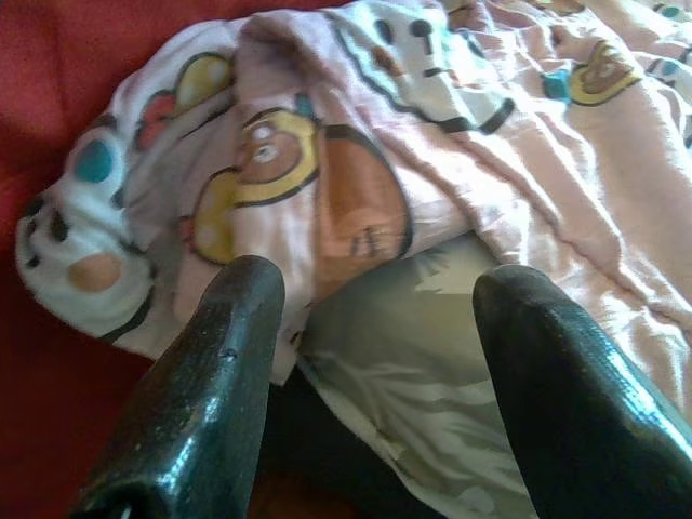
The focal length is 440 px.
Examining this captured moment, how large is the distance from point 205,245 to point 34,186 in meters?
0.116

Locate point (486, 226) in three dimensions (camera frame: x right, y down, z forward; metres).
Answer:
(0.094, -0.022, 0.293)

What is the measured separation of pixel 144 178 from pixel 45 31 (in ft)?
0.311

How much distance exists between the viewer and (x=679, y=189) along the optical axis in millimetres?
317

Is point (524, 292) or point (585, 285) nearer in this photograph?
point (524, 292)

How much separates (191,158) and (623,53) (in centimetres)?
39.4

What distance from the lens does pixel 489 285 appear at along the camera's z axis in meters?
0.096

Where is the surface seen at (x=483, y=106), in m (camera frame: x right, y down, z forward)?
(0.107, -0.119, 0.337)

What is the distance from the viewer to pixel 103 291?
0.923 feet

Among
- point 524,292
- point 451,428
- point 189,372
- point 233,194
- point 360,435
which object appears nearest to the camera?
point 189,372

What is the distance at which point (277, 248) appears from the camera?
0.254m

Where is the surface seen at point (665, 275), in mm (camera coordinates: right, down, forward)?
(216, 11, 291)

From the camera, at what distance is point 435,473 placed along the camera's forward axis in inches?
14.46

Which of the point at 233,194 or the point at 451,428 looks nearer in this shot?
the point at 233,194

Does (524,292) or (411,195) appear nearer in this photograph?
(524,292)

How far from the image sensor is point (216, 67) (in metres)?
0.320

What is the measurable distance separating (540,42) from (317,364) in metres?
0.389

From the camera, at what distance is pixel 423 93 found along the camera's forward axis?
1.052 feet

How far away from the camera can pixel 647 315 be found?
0.278 metres

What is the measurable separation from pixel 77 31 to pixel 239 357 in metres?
0.283

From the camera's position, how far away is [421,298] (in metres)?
0.304

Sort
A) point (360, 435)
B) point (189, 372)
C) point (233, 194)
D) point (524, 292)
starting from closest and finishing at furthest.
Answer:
point (189, 372), point (524, 292), point (233, 194), point (360, 435)

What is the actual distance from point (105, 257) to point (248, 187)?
0.104 m
